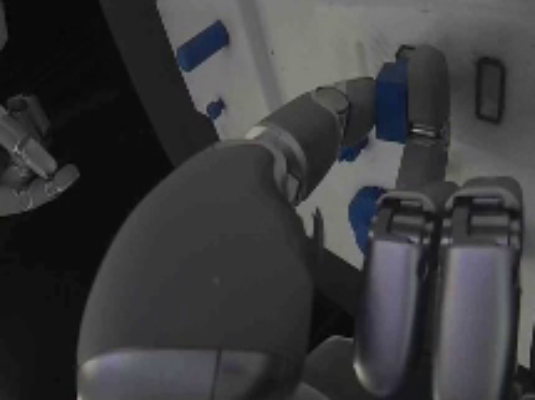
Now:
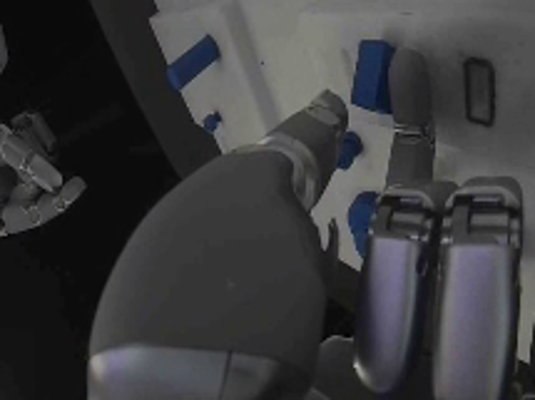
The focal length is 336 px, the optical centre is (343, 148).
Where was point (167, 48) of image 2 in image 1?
[173, 32]
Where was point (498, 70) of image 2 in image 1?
[509, 71]
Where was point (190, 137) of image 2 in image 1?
[188, 125]
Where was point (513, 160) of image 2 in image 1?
[519, 159]
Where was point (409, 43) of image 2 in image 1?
[428, 40]
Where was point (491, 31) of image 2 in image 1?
[505, 32]
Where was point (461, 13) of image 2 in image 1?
[477, 14]
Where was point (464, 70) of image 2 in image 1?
[476, 69]
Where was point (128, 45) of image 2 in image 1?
[129, 29]
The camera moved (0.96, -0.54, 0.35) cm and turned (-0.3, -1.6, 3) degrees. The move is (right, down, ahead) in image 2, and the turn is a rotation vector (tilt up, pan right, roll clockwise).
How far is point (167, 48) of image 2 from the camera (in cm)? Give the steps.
Same point in image 1: (173, 32)
Lens distortion: too large to triangulate
Estimated depth ≈ 29.7 cm
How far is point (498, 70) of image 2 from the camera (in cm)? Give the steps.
Same point in image 1: (509, 71)
Lens distortion: too large to triangulate
Estimated depth ≈ 11.3 cm
